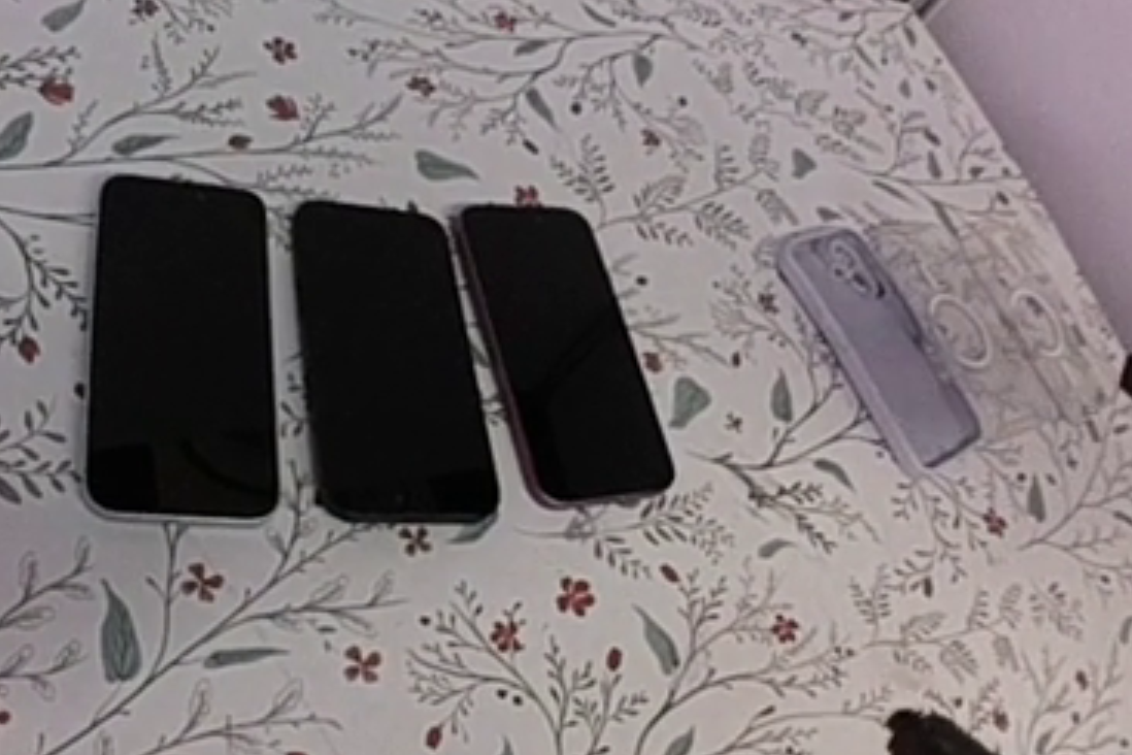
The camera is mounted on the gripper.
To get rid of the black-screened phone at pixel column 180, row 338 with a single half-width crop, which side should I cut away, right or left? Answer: left
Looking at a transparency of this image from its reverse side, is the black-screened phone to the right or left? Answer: right
